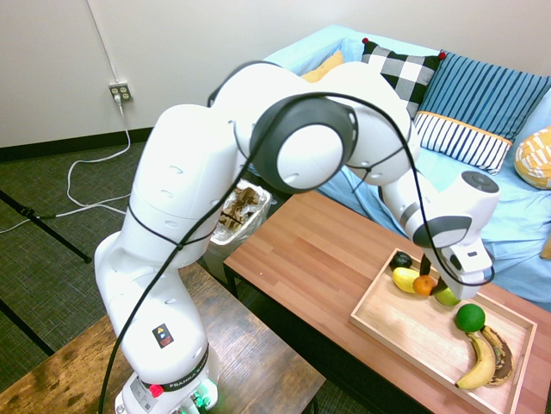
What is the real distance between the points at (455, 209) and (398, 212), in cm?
9.7
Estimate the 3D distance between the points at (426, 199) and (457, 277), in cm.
20.8
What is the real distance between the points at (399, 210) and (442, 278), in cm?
23.8
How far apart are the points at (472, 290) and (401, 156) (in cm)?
41.0
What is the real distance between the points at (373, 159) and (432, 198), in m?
0.224
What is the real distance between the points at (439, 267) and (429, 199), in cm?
22.4
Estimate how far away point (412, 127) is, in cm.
44.9
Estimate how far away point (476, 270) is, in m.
0.661
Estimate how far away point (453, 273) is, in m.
0.710
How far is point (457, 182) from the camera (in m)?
0.607
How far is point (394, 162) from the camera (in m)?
0.449
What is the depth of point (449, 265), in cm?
72.0
